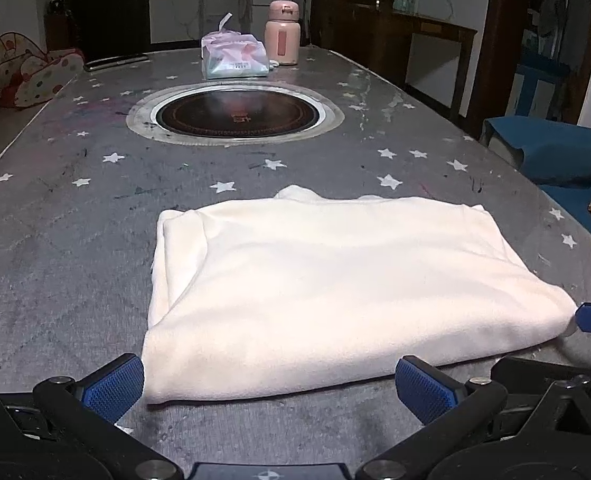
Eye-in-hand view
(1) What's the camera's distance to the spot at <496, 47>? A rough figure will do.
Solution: 207 cm
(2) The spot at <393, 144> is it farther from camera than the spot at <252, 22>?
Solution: Nope
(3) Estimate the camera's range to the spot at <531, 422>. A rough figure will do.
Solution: 7 cm
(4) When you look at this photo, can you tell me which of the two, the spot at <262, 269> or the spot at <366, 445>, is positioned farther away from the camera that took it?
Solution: The spot at <262, 269>
